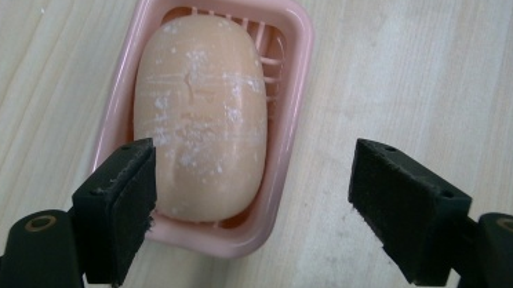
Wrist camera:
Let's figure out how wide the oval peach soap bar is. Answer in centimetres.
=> 5.5 centimeters
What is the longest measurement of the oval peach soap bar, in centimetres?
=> 8.8 centimeters
